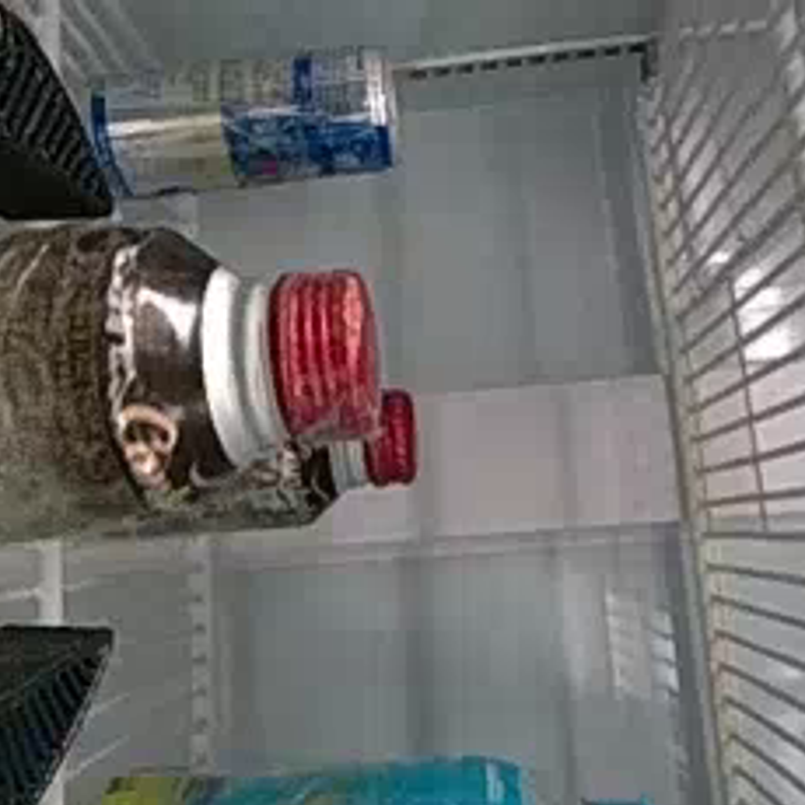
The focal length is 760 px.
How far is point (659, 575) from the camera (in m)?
0.425
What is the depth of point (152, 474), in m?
0.148
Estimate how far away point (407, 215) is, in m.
0.467
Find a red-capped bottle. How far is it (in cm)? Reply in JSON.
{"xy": [15, 390], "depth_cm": 14.1}
